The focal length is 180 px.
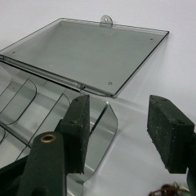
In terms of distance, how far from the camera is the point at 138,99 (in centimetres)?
17.9

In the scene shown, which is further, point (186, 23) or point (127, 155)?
point (186, 23)

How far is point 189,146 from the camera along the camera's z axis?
6.5 centimetres

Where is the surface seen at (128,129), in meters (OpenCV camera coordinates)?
(0.029, 0.030, 0.167)

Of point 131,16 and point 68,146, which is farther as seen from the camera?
point 131,16

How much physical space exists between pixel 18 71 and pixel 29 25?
0.15 m

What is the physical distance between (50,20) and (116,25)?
0.428 feet

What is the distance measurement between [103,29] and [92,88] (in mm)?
139

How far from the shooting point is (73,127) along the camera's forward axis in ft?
0.24

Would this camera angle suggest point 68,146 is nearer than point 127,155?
Yes

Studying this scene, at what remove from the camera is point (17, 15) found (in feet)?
1.20

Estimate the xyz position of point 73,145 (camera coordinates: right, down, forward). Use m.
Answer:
(-0.010, 0.019, 0.074)

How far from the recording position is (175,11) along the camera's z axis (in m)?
0.22

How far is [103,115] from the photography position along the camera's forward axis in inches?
5.22

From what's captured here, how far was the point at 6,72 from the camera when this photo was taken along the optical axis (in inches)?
9.83

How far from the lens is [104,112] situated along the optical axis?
0.438ft

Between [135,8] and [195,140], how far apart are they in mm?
239
